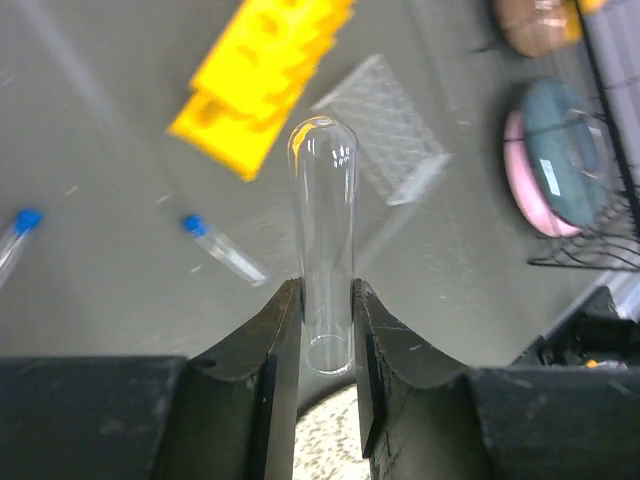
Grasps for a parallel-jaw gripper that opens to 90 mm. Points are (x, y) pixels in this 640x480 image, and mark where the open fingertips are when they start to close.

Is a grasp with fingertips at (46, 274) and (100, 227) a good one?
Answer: No

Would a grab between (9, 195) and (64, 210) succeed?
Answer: No

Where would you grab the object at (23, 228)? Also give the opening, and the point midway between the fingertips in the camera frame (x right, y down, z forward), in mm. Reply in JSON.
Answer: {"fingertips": [[1, 185], [51, 258]], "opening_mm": 58, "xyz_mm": [-206, -13, 267]}

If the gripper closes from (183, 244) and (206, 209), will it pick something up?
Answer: Yes

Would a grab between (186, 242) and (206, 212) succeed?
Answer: Yes

